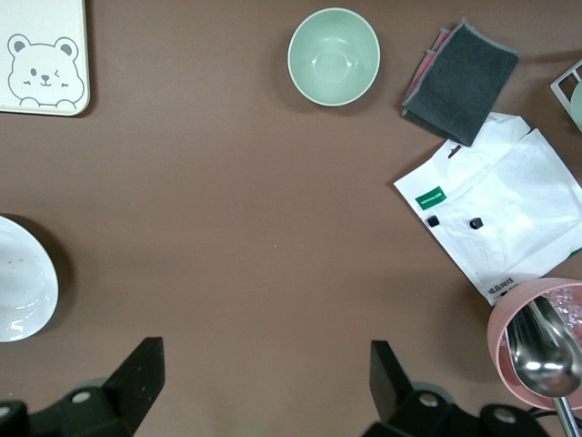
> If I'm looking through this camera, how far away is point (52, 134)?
54.7 centimetres
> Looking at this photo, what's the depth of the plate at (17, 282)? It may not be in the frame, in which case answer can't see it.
59.1 centimetres
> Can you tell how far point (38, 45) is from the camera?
51.6 centimetres
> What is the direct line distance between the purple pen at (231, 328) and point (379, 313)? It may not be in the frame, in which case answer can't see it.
can't see it
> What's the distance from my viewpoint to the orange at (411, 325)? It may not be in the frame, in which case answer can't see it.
can't see it
